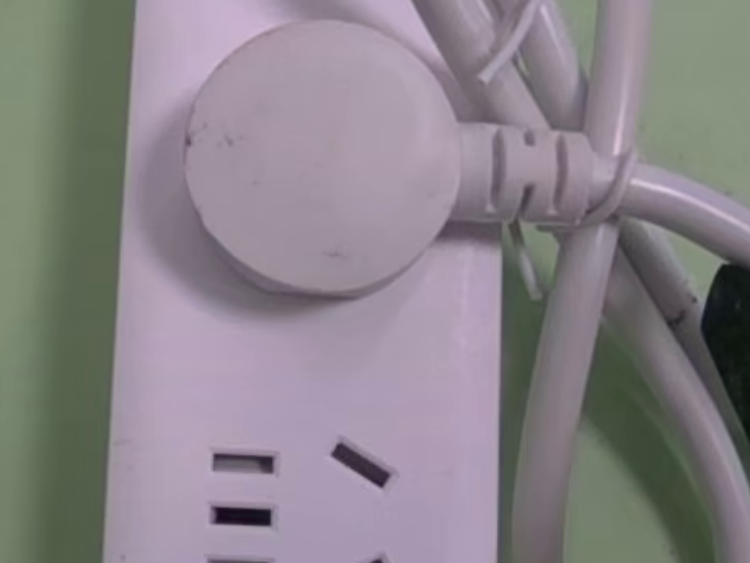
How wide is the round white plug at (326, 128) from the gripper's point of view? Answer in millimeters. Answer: 31 millimeters.
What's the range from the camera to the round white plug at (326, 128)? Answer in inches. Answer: 4.7 inches.
